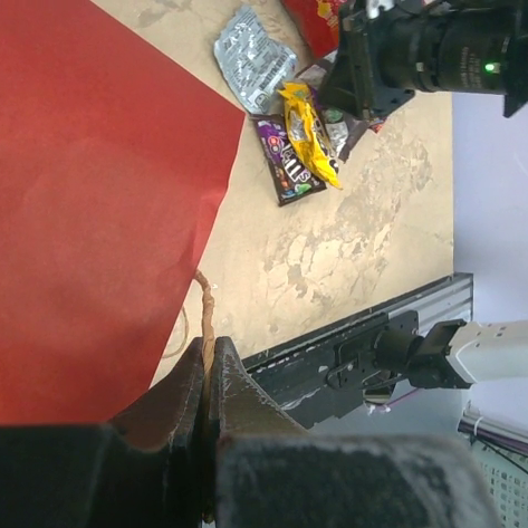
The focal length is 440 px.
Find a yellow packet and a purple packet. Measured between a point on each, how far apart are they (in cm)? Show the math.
Yellow packet: pixel (306, 133), depth ≈ 47.5 cm
Purple packet: pixel (294, 183), depth ≈ 50.4 cm
Gap across the image ≈ 5.0 cm
Depth gap = 50.4 - 47.5 = 2.9 cm
Total distance = sqrt(gap across the image^2 + depth gap^2) = sqrt(5.0^2 + 2.9^2) = 5.8 cm
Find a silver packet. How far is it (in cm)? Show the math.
Pixel: (255, 61)
Opposite edges: (222, 31), (276, 87)
Size in pixels = sqrt((276 - 222)^2 + (87 - 31)^2) = 78 px
Physical size ≈ 8.2 cm
Distance = focal length * physical size / size in pixels = 440 * 8.2 / 78 = 46.3 cm
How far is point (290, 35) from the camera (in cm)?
51.4
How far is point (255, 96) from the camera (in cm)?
48.2
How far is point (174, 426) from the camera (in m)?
0.075
